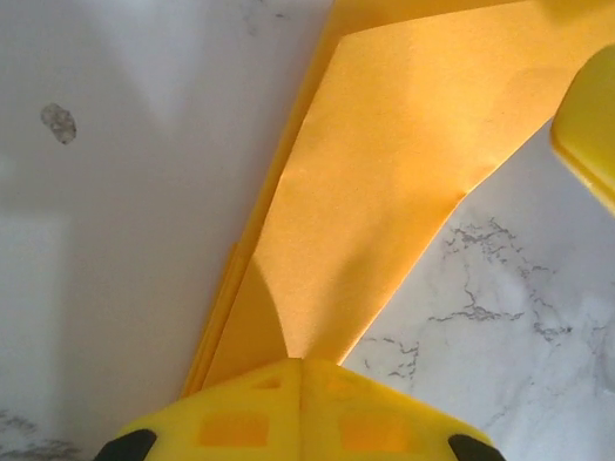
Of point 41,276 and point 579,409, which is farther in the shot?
point 579,409

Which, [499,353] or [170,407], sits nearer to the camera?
[170,407]

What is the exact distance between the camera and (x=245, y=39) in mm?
77

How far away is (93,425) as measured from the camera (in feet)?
0.23

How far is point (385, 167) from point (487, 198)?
4.4 centimetres

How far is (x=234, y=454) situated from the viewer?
2.27 inches

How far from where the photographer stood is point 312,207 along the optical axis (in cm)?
8.8

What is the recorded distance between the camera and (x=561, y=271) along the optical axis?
15.8cm

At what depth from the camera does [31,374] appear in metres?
0.06

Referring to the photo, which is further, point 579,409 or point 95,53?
point 579,409

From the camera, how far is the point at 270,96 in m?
0.08

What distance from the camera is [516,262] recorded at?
13.9 centimetres

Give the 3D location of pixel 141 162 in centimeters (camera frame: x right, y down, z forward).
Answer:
(-2.5, -1.0, 6.9)

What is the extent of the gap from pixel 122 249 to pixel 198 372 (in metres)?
0.03

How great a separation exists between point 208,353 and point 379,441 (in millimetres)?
32

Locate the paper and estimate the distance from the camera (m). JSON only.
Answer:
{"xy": [416, 151], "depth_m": 0.100}

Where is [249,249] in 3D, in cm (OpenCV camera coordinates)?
(-1.0, 0.3, 8.2)

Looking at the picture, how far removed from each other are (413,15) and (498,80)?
0.03 meters
